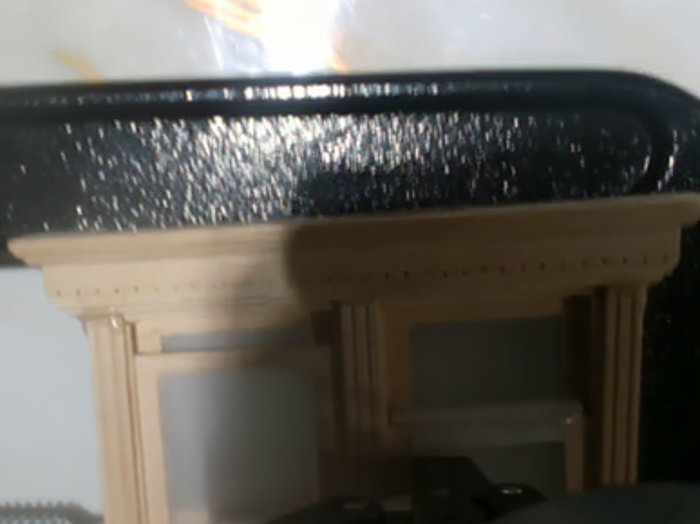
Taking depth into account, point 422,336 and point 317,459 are 43 mm apart.
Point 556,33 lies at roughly 216 mm from the camera.
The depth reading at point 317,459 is 212 mm.
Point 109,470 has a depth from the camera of 206 mm.
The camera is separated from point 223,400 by 210 mm.
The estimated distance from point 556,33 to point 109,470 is 161 mm.
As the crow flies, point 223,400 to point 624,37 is 139 mm.
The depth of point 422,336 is 207 mm.
